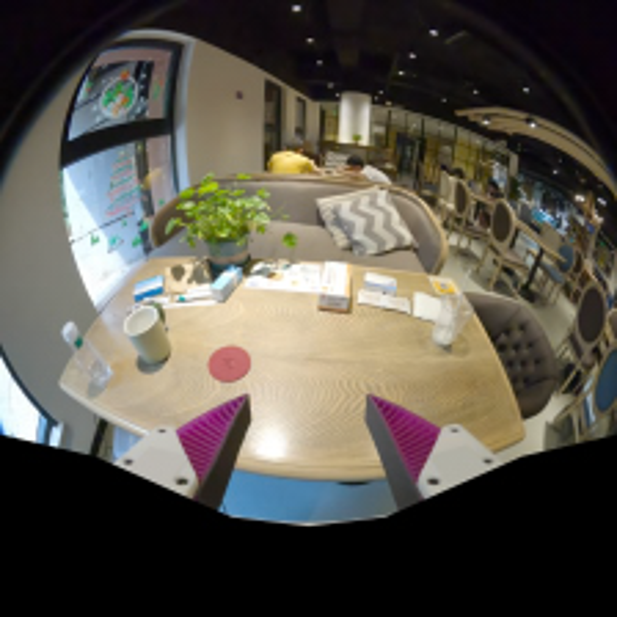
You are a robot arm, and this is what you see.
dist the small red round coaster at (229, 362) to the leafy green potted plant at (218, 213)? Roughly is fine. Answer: ~386 mm
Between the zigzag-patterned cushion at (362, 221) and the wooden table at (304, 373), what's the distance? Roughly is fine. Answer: ~1088 mm
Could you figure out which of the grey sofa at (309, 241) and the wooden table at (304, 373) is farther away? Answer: the grey sofa
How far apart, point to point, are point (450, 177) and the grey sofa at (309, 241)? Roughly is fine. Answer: ~2986 mm
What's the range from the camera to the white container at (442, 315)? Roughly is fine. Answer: ~488 mm
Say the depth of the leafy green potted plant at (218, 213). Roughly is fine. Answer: ~574 mm
